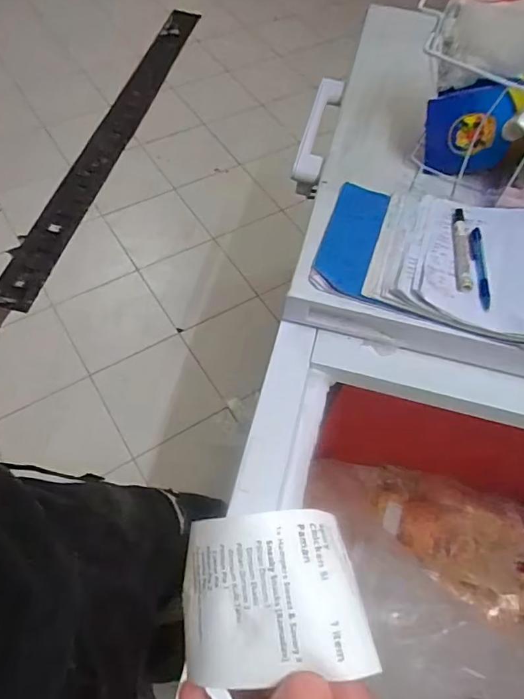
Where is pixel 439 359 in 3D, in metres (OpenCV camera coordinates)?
(0.238, 0.013, 0.676)

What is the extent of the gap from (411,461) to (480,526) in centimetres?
28.5

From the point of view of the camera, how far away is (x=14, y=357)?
4.871ft

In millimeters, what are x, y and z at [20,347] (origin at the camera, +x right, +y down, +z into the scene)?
(-731, -5, 1504)

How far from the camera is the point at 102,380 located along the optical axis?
1.494 m

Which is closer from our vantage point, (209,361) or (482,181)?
(482,181)

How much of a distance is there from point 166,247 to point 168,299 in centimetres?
22.6

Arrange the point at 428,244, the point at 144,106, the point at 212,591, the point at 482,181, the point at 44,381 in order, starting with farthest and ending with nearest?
the point at 144,106 → the point at 44,381 → the point at 482,181 → the point at 428,244 → the point at 212,591

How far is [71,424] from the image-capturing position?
1.414 metres

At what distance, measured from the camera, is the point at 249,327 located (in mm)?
1575

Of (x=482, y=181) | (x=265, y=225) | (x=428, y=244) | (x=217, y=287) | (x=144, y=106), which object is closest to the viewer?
(x=428, y=244)

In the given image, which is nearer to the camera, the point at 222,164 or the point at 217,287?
the point at 217,287

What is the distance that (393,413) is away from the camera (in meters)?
1.209

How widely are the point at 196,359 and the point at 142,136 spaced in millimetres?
1044

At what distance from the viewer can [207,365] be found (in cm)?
154.0

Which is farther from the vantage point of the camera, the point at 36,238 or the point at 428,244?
the point at 36,238

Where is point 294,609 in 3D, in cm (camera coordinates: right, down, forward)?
(1.1, 9.0, 17.6)

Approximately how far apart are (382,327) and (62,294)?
4.177 feet

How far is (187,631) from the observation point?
194 mm

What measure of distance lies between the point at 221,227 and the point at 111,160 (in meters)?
0.571

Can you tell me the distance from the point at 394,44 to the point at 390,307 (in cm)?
60.7

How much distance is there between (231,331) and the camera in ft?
5.153

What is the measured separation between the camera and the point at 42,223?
184.0cm
